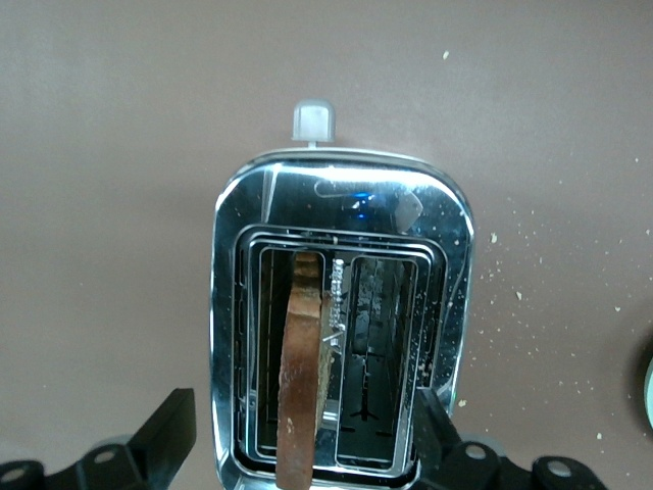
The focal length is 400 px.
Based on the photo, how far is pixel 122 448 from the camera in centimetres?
11.0

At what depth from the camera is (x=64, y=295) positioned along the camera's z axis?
444 mm

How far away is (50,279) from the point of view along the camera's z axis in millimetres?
441

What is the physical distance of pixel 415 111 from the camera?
14.54 inches

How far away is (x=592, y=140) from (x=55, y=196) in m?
0.540

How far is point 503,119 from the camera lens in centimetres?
36.4

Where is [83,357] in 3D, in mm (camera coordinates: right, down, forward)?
(-289, 127, 460)

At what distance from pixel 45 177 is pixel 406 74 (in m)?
0.385

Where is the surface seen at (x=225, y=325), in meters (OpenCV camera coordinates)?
(-0.061, 0.044, 0.232)

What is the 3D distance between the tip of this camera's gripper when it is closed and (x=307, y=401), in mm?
22

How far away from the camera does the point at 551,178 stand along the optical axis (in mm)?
372

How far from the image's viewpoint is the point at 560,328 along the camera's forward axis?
15.84 inches

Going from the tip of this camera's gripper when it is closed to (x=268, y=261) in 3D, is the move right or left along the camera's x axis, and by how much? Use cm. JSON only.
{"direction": "left", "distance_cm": 2.5}

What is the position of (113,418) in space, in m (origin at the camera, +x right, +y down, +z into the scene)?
(-0.262, 0.204, 0.475)

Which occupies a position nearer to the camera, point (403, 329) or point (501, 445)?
point (403, 329)

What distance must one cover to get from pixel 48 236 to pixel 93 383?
0.180 metres

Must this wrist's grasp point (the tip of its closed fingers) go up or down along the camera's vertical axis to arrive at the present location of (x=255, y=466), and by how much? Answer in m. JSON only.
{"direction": "down", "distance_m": 0.077}

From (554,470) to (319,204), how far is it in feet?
0.500

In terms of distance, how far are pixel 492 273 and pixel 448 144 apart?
0.135 m

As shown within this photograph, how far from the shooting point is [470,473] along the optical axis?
0.097 m

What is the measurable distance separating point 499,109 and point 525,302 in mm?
192

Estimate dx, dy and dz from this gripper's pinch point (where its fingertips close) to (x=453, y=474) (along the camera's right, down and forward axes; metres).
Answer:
(0.041, -0.007, -0.068)

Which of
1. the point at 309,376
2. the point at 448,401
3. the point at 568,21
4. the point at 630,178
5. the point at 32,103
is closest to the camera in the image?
the point at 309,376

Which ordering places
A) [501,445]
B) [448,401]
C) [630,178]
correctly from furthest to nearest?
1. [501,445]
2. [630,178]
3. [448,401]

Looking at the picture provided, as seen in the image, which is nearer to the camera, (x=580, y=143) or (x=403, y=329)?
(x=403, y=329)

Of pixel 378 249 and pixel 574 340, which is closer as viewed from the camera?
pixel 378 249

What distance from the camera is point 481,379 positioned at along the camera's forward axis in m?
0.422
